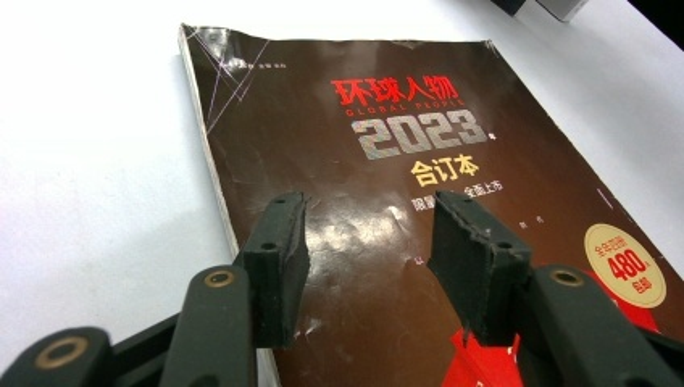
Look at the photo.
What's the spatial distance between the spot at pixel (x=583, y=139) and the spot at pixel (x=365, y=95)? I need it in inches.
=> 6.2
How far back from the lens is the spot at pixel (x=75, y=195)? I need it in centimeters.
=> 11.7
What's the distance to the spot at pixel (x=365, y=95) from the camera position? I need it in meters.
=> 0.181
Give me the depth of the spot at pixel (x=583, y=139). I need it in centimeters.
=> 23.2
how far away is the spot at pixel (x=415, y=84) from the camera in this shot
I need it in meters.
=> 0.198
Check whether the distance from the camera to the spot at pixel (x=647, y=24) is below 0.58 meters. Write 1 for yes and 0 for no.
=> 1
